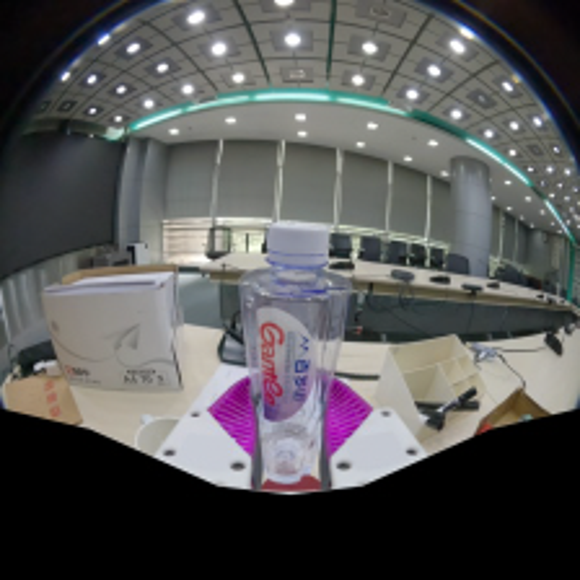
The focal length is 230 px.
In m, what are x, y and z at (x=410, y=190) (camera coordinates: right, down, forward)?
(3.082, -2.550, 4.864)

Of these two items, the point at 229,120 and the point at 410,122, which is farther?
the point at 229,120

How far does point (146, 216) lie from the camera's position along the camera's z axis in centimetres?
377.3

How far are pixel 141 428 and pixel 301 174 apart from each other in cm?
522.3

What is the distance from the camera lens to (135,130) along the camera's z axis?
2622 millimetres

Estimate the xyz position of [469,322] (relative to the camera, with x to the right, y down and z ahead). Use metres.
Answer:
(1.806, 0.340, 1.724)

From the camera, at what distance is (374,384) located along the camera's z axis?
17.86 inches

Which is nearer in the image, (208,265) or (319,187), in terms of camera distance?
(208,265)

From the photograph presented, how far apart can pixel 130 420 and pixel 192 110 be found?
4145 millimetres

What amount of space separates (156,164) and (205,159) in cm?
116.1

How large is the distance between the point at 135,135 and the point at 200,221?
8.646 ft

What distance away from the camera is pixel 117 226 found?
127.07 inches

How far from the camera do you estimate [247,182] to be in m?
4.541

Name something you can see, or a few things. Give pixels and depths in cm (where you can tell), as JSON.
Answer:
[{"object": "clear plastic water bottle", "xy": [293, 350]}, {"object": "window wall", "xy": [312, 187]}, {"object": "white cardboard box", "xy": [115, 330], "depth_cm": 29.8}, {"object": "pale table", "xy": [104, 402]}]

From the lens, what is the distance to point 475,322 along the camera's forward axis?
172.4 cm

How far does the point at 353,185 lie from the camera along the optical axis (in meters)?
4.773

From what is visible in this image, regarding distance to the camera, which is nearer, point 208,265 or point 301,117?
point 208,265

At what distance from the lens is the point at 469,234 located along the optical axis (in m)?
3.167
